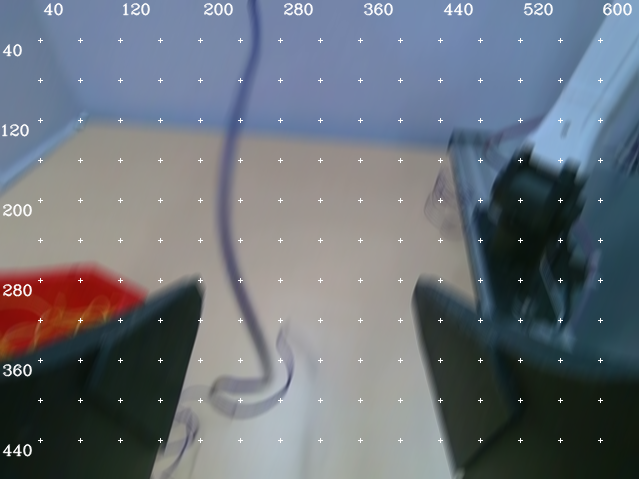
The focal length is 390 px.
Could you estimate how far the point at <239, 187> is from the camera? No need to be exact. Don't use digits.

twenty-four inches

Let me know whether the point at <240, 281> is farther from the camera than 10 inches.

yes

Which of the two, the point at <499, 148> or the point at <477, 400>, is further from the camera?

the point at <499, 148>

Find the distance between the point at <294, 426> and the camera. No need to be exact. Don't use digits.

fourteen inches

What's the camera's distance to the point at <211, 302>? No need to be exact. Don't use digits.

eighteen inches

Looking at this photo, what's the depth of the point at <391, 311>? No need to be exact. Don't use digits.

eighteen inches

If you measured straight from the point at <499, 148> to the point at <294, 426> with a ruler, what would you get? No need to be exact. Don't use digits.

twenty-four inches

